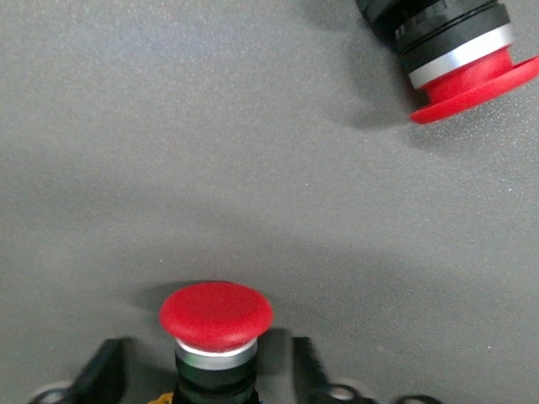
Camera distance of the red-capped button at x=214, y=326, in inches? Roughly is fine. 5 inches
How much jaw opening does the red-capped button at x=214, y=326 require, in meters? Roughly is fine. 0.04 meters
